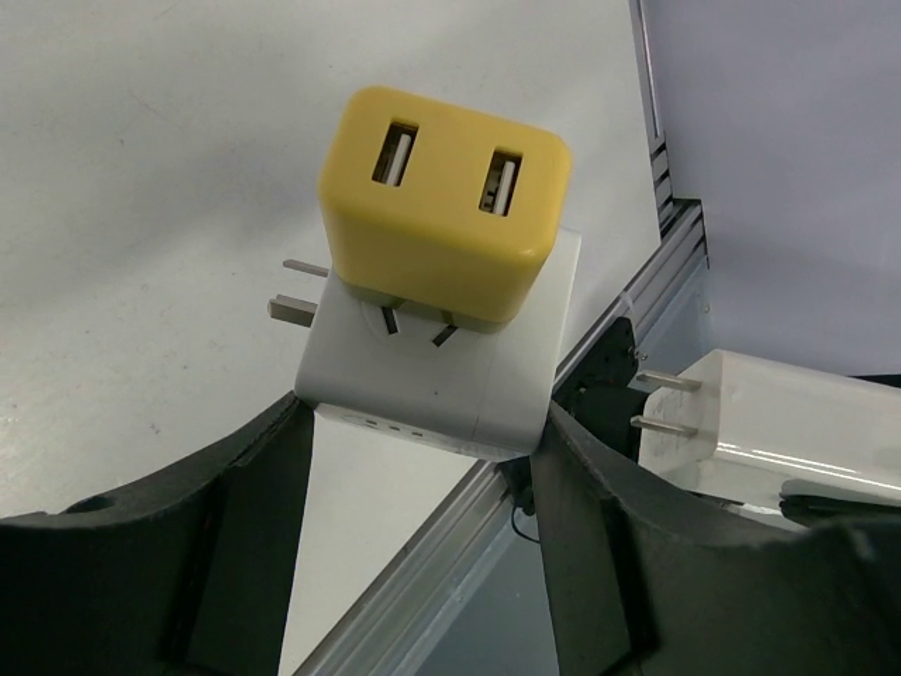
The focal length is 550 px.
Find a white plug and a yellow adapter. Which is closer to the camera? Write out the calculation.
White plug: pixel (749, 430), depth ≈ 13.1 cm
Yellow adapter: pixel (442, 196), depth ≈ 9.1 cm
Depths: 9.1 < 13.1
Answer: yellow adapter
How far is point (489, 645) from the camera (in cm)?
46.9
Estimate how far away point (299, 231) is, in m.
0.28
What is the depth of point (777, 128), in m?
0.51
